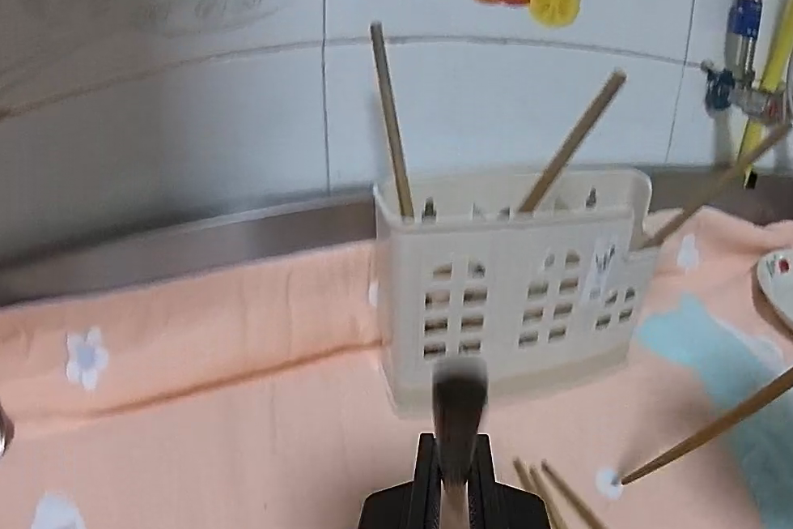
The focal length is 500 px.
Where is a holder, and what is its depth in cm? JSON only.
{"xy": [515, 303], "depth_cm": 29.8}
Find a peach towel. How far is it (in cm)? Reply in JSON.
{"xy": [224, 399], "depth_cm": 32.8}
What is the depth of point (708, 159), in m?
0.48
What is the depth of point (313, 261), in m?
0.34
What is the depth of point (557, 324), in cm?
32.3
